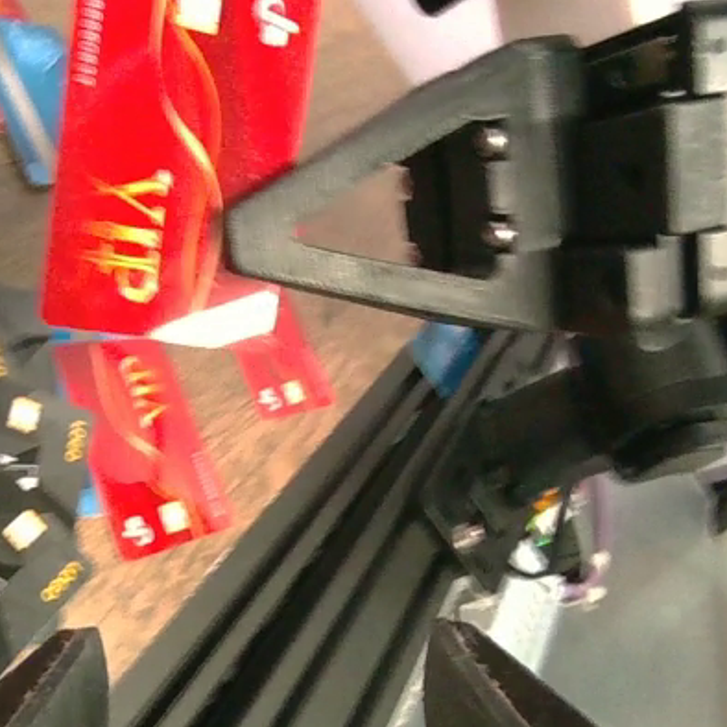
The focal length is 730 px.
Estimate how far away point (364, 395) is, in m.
0.39
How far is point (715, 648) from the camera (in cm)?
55.7
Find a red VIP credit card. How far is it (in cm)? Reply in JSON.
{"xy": [190, 47], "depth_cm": 15.7}
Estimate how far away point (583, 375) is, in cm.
37.7
